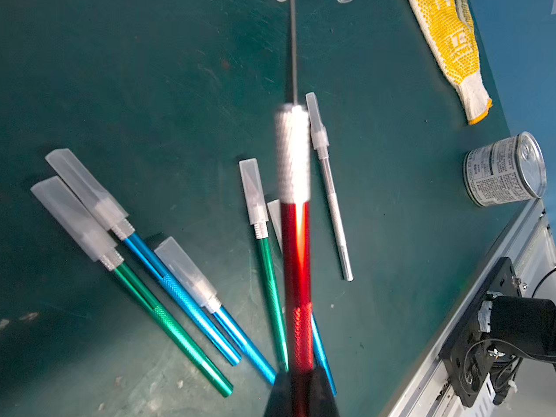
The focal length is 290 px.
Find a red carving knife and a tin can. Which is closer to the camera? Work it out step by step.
Red carving knife: pixel (296, 264), depth ≈ 7.7 cm
Tin can: pixel (506, 171), depth ≈ 33.5 cm
Compare the depths: 7.7 < 33.5
Answer: red carving knife
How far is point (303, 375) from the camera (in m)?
0.084
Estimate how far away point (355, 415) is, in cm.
22.8
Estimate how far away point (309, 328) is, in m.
0.083
